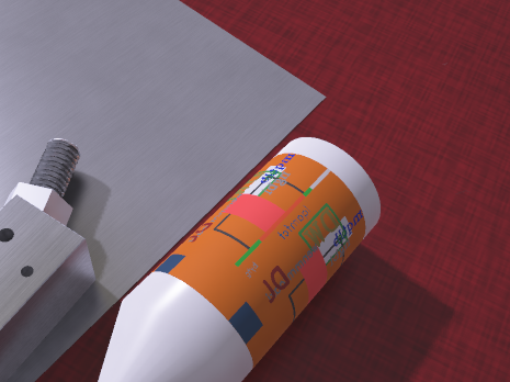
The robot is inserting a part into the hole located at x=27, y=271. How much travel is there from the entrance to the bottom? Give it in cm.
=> 0.5
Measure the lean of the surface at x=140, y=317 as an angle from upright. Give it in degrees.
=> 50
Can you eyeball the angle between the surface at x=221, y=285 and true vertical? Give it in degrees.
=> 85
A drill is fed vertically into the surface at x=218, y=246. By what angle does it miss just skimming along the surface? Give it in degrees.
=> 70
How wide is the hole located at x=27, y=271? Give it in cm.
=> 0.6
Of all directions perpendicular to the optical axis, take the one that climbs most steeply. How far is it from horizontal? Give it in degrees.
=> 34
